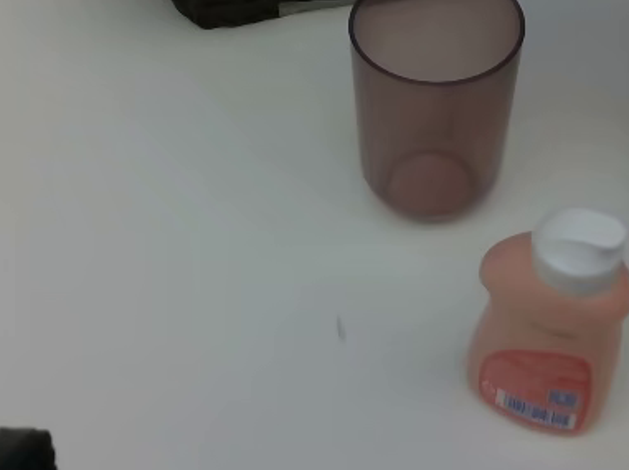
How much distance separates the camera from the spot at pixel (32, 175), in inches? 19 inches from the camera.
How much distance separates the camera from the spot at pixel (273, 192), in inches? Its depth is about 19 inches.
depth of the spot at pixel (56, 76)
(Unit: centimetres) Its depth is about 53 centimetres.
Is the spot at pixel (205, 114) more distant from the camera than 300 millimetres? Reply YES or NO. YES.
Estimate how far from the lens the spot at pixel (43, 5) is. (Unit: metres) Approximately 0.57 metres.
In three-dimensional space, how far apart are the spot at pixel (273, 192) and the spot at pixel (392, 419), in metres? approx 0.13 metres
